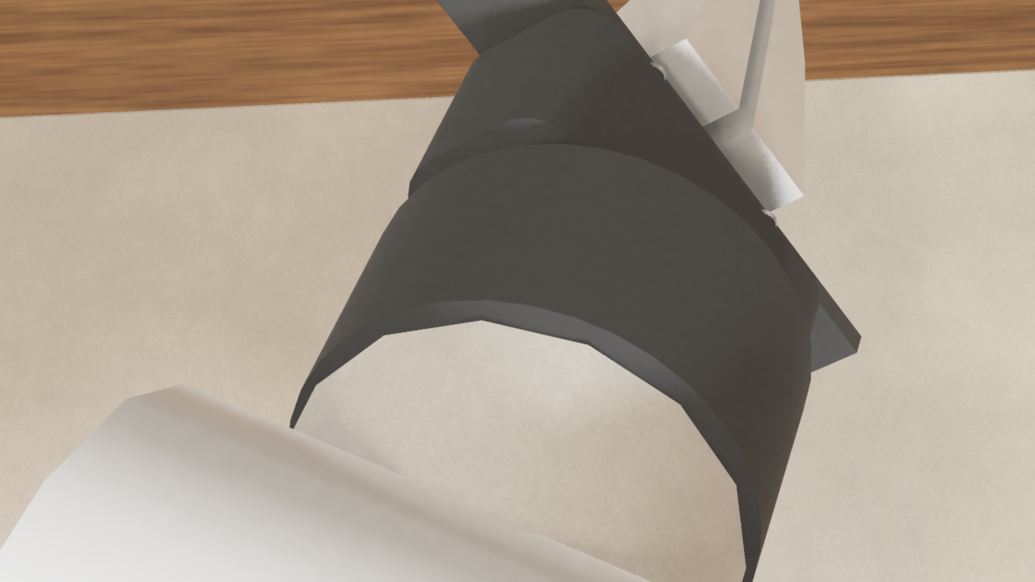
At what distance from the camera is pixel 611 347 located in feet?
1.369

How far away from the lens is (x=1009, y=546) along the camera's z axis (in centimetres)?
65.8

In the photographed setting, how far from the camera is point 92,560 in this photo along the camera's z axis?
35.6cm

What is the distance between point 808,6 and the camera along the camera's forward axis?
1815 mm

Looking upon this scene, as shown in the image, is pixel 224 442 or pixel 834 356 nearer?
pixel 224 442

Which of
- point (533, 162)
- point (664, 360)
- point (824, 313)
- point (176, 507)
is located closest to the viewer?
point (176, 507)

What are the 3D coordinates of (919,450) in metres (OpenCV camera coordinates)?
(0.093, 0.037, 0.671)

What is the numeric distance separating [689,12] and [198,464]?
175 millimetres

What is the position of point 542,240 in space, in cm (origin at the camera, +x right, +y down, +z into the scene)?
(0.4, -0.8, 43.1)

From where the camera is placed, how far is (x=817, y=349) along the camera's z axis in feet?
1.711

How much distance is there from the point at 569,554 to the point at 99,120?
36.3 cm

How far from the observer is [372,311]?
431 millimetres

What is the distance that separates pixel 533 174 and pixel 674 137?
0.047 meters

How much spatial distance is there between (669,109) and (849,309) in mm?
212

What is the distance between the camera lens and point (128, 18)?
1805 millimetres

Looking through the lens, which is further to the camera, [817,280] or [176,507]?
[817,280]

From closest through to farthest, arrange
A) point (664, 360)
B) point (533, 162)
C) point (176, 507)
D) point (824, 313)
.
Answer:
1. point (176, 507)
2. point (664, 360)
3. point (533, 162)
4. point (824, 313)

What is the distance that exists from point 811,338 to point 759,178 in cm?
3.2

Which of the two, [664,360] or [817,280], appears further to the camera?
[817,280]

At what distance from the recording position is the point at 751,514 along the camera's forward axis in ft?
1.408

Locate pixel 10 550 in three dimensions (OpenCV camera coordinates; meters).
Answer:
(-0.062, 0.032, 0.356)

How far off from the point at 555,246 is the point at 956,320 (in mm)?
279

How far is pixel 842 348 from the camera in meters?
0.520
